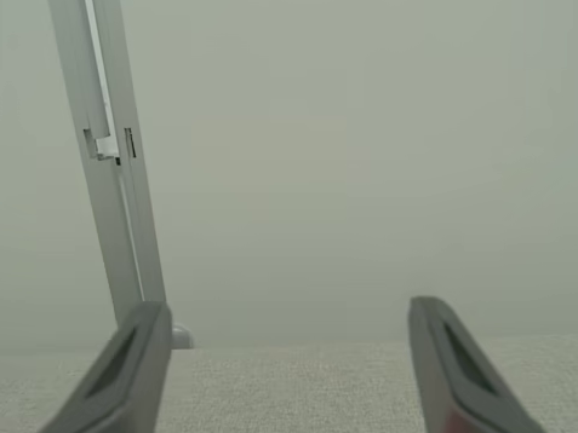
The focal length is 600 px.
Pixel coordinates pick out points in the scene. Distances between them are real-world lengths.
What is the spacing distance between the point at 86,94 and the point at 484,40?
0.45 metres

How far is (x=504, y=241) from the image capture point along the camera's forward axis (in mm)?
729

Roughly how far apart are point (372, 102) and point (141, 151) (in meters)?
0.28

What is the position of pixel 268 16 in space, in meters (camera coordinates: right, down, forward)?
(-0.023, -0.217, 0.671)

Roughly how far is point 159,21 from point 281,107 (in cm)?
16.5

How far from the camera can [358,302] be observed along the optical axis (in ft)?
2.50

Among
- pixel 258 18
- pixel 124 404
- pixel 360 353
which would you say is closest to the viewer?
pixel 124 404

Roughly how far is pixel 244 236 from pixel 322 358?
31.6cm

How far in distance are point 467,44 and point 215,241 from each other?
36.7 centimetres

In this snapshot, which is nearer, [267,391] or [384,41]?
[267,391]

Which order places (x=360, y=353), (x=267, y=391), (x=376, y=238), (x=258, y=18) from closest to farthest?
(x=267, y=391), (x=360, y=353), (x=258, y=18), (x=376, y=238)

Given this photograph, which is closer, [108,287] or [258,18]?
[258,18]

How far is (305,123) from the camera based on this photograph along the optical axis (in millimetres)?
702

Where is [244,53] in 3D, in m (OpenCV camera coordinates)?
(-0.050, -0.180, 0.683)

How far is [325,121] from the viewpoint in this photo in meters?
0.70

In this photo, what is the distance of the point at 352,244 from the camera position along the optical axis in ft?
2.43

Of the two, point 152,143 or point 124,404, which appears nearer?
point 124,404

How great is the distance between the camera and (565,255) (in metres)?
0.73

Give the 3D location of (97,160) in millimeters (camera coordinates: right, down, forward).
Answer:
(-233, -68, 728)

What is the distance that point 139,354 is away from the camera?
95mm

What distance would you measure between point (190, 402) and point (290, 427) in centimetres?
7.5

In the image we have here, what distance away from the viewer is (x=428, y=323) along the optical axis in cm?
10.0

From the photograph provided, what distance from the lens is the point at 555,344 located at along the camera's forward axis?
1.471 ft
